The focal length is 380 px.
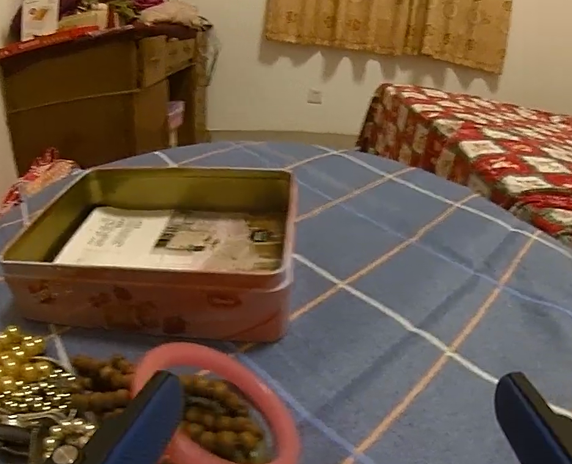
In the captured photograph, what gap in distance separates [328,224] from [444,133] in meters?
0.594

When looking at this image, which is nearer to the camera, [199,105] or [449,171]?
[449,171]

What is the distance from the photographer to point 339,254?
293 millimetres

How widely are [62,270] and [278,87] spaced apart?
2.236 metres

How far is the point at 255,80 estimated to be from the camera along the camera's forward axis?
86.69 inches

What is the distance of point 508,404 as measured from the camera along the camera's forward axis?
0.278ft

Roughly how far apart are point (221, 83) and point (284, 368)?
228.6 centimetres

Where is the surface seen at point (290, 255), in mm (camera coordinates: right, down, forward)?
(2, 13, 208)

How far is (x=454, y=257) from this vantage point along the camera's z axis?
28.8 cm

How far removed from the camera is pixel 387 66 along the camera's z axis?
2135 mm

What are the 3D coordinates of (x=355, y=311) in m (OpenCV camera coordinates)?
(0.044, 0.051, 0.235)

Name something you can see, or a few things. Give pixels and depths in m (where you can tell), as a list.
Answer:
- pink bangle [279, 437]
- blue plaid cloth [408, 311]: 0.235 m
- tin [151, 295]: 0.198 m
- paper [176, 236]: 0.308 m
- wooden cabinet [103, 96]: 1.089 m

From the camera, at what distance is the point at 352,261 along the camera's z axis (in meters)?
0.285

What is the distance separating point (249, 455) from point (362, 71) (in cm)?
235.8

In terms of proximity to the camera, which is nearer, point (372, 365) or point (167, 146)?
point (372, 365)

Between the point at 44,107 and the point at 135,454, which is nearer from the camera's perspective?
the point at 135,454

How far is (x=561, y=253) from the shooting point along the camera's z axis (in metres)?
0.278

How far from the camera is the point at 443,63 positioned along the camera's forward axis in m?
2.081
